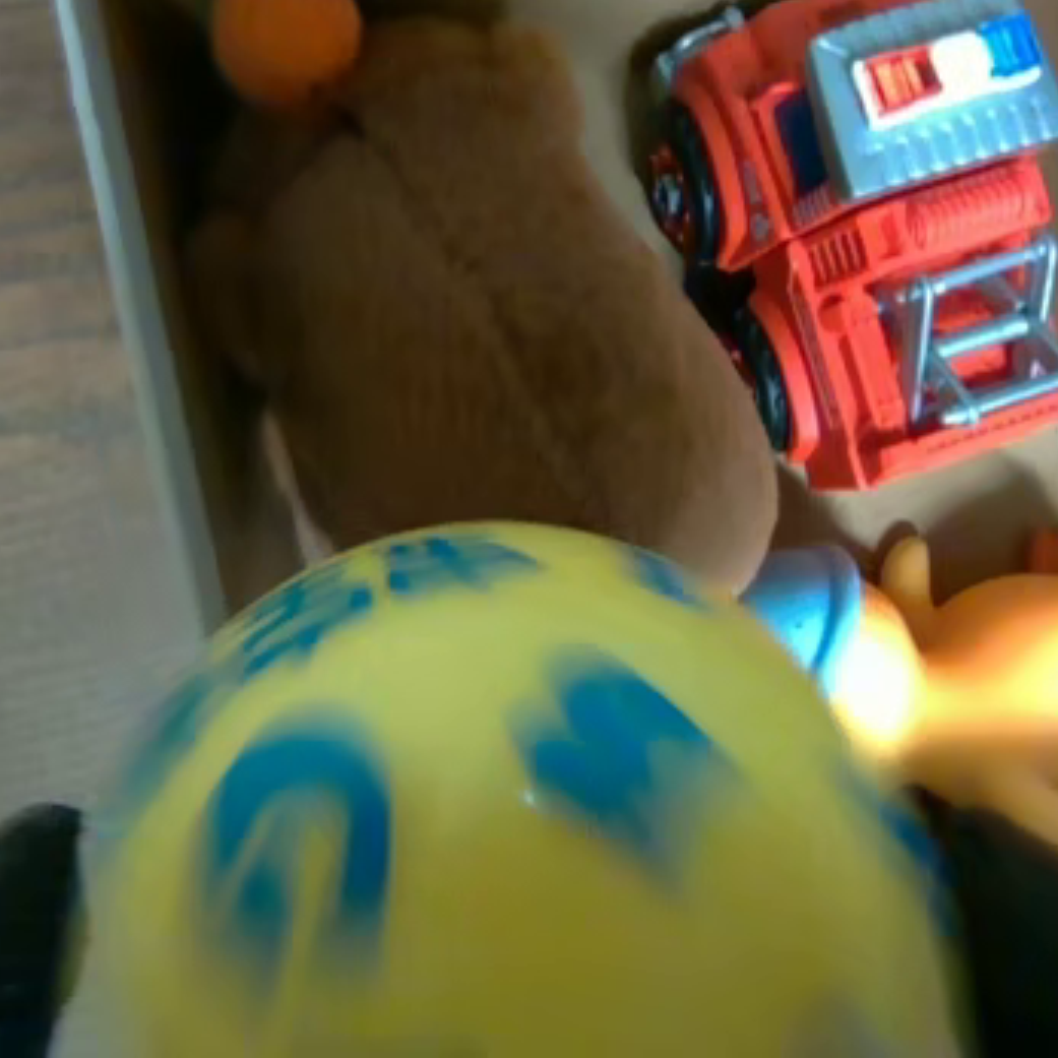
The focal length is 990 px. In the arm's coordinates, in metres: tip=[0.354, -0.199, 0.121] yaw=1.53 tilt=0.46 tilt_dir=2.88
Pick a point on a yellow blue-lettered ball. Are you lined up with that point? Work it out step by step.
Yellow blue-lettered ball: at (504, 827)
Going straight down, the gripper lands at: (485, 860)
Gap right in the picture ≈ 0.000 m
Gap up in the picture ≈ 0.011 m
Picture right, in the arm's axes = (cos(yaw), sin(yaw)) = (cos(1.53), sin(1.53)) = (0.041, 0.999)
Picture up, in the arm's axes = (-sin(yaw), cos(yaw)) = (-0.999, 0.041)
Move = gap right × picture right + gap up × picture up = 0.000 × (0.041, 0.999) + 0.011 × (-0.999, 0.041) = (-0.011, 0.000) m
New position = tip + move = (0.354, -0.199) + (-0.011, 0.000) = (0.343, -0.199) m
Distance to move = √((-0.011)² + 0.000²) = 0.011 m
Lined up (within 0.02 m)? 0.011 < 0.02, so yes
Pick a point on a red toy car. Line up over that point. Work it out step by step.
Red toy car: at (864, 108)
Going straight down, the gripper lands at: (485, 860)
Gap right in the picture ≈ 0.067 m
Gap up in the picture ≈ 0.099 m
Picture right, in the arm's axes = (cos(yaw), sin(yaw)) = (cos(1.53), sin(1.53)) = (0.041, 0.999)
Picture up, in the arm's axes = (-sin(yaw), cos(yaw)) = (-0.999, 0.041)
Move = gap right × picture right + gap up × picture up = 0.067 × (0.041, 0.999) + 0.099 × (-0.999, 0.041) = (-0.096, 0.071) m
New position = tip + move = (0.354, -0.199) + (-0.096, 0.071) = (0.258, -0.128) m
Distance to move = √((-0.096)² + 0.071²) = 0.119 m
Lined up before the move (within 0.02 m)? 0.119 ≥ 0.02, so no
